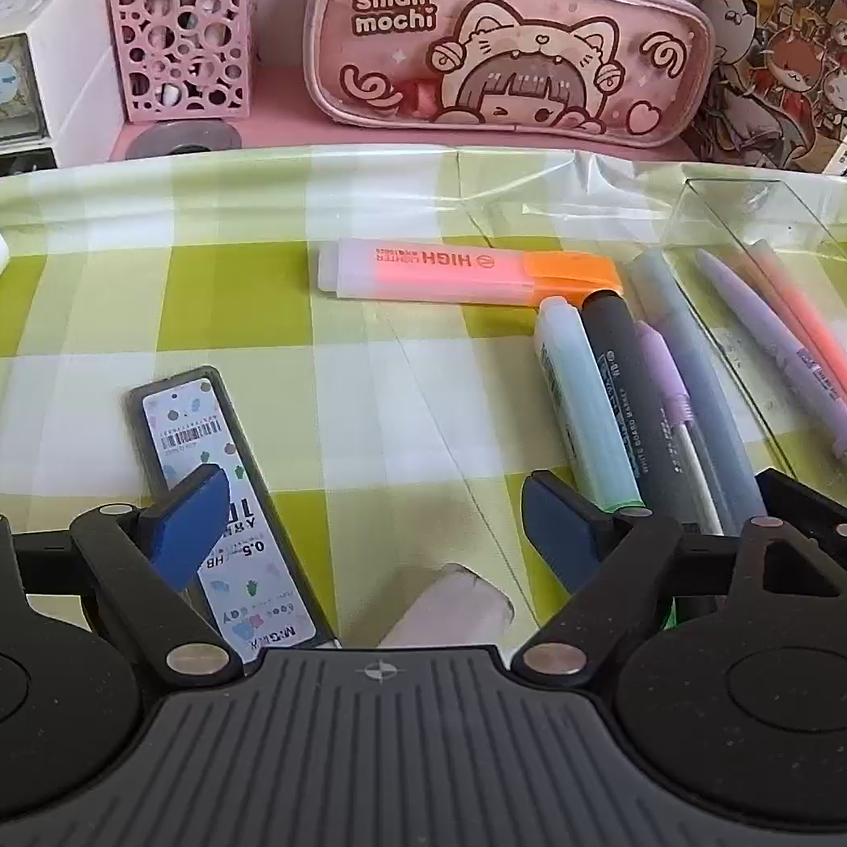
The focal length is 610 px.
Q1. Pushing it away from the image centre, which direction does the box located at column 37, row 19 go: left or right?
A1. left

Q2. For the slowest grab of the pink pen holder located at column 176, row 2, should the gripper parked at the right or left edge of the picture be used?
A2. right

